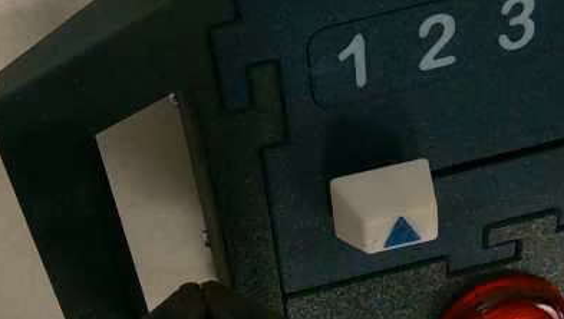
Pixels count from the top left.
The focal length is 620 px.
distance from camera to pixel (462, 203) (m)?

0.135 metres

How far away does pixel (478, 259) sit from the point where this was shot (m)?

0.143 metres

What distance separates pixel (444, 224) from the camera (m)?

0.136 metres

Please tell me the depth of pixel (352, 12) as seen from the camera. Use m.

0.110 metres

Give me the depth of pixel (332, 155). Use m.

0.121 metres

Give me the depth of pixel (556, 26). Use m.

0.122 metres

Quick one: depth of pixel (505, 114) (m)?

0.128 metres

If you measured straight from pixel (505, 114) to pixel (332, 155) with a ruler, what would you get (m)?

0.034 metres

